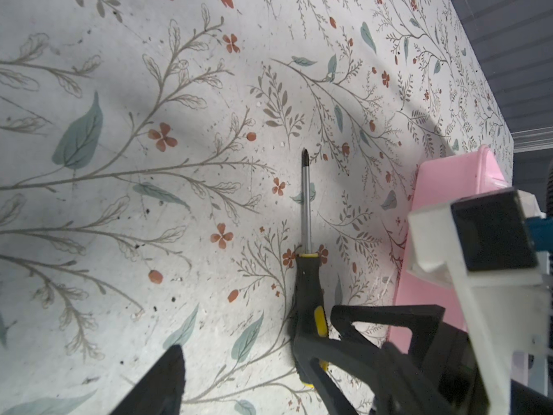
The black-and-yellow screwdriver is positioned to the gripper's right.
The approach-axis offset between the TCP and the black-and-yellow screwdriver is 7.6 centimetres.
